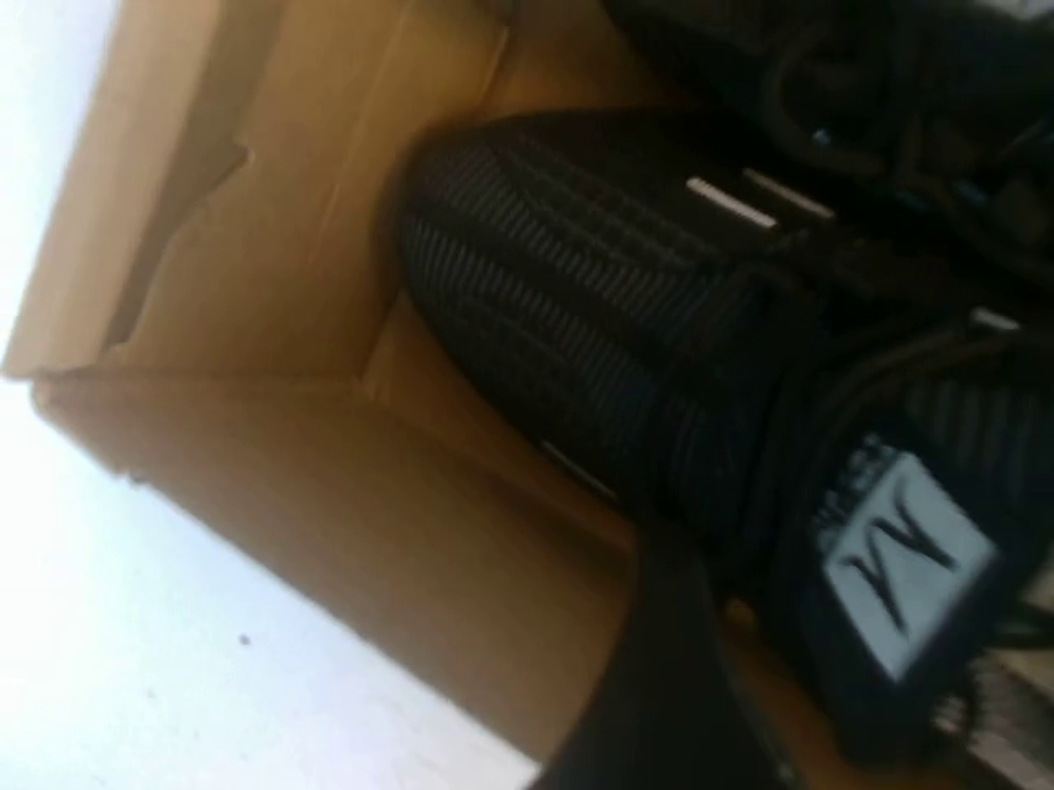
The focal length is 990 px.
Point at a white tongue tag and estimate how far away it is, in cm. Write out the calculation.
Location: (906, 558)
Edges: (847, 523), (954, 606)
Apparent size = √((954 - 847)² + (606 - 523)²) = 135 px
True size ≈ 2.3 cm
Depth = focal length · true size / apparent size = 990 · 2.3 / 135 = 16.9 cm
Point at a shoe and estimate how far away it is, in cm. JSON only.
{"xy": [898, 387], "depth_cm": 16.4}
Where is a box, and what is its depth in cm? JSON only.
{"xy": [221, 333], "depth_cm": 24.3}
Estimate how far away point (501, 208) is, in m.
0.245
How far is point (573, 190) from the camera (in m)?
0.240
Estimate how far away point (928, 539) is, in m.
0.151
